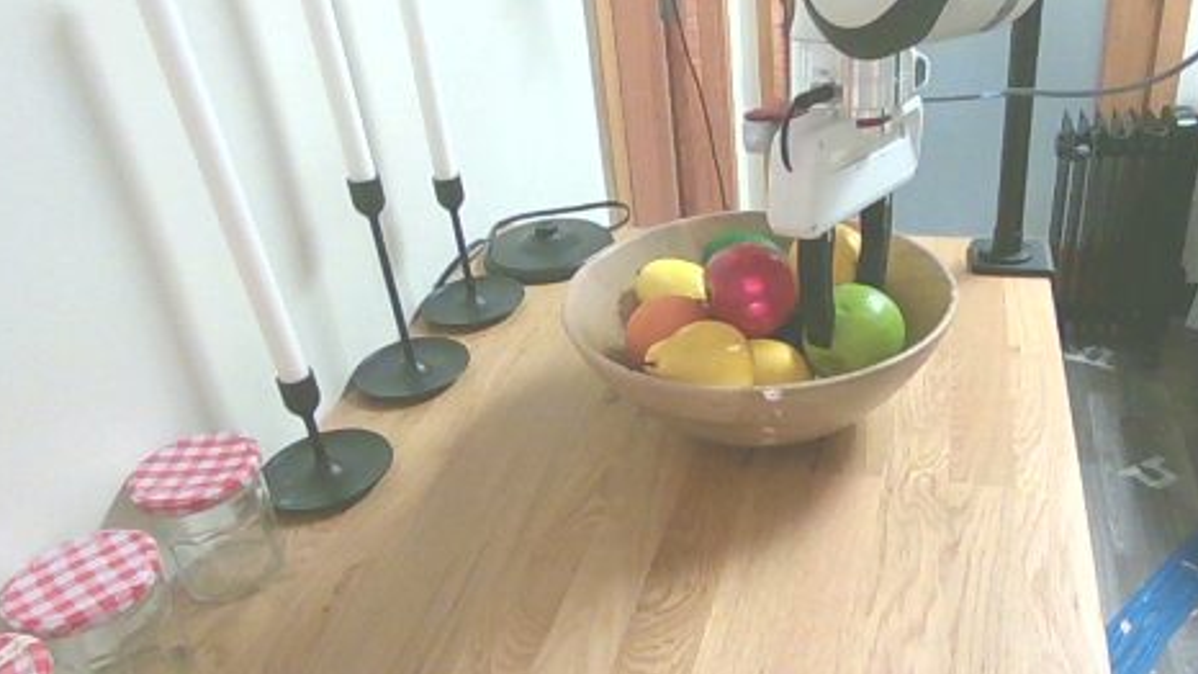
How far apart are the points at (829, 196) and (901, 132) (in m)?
0.135
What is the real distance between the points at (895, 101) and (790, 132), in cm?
9.4
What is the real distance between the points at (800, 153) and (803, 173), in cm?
1.4
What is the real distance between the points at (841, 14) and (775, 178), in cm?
13.9
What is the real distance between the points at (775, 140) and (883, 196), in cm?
15.1
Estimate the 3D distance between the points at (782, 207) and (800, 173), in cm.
2.7
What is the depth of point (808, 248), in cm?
73.3
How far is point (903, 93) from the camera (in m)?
0.714
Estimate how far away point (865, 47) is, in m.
0.585
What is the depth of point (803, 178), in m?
0.674
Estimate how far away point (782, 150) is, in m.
0.670
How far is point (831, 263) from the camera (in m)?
0.737
